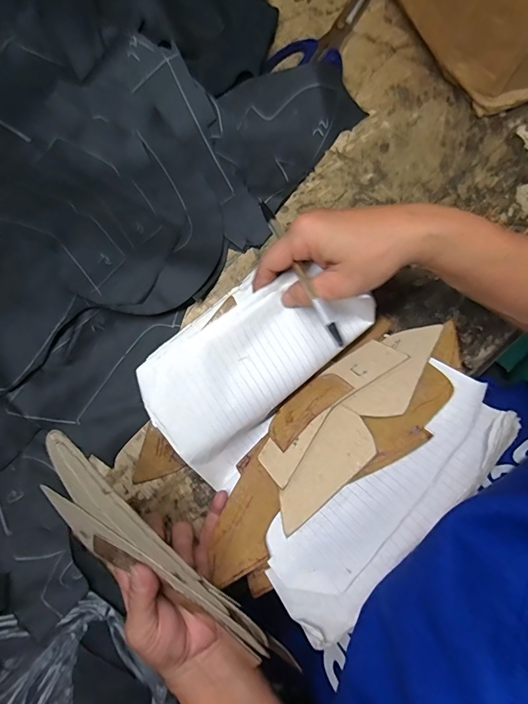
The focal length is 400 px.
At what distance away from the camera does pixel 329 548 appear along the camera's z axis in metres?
0.271

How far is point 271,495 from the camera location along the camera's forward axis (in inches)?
12.01

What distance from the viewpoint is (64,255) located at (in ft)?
1.193

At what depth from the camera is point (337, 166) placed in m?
0.408

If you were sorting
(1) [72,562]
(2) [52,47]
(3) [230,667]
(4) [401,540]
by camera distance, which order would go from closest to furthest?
(4) [401,540] < (3) [230,667] < (1) [72,562] < (2) [52,47]

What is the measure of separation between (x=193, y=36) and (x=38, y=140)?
0.194 m

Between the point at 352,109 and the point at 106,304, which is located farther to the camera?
the point at 352,109

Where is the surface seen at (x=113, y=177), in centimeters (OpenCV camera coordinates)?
(-14.8, -17.2, 39.7)

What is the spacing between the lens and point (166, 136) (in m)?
0.401

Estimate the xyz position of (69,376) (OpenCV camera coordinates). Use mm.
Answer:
(-178, 22, 369)

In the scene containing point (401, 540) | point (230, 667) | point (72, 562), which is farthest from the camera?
point (72, 562)

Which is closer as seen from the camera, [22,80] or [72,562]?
[72,562]

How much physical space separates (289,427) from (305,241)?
150mm

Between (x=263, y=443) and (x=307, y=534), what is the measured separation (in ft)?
0.265

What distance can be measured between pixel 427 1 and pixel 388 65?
0.205ft

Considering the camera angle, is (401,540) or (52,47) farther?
(52,47)

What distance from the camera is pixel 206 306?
0.388 meters

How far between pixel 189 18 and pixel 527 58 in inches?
12.98

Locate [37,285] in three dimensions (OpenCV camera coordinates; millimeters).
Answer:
(-202, -59, 360)

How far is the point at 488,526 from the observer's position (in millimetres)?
194

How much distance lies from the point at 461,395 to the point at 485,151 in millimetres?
276

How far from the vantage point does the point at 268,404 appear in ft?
1.036

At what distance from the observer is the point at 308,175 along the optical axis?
0.410 m
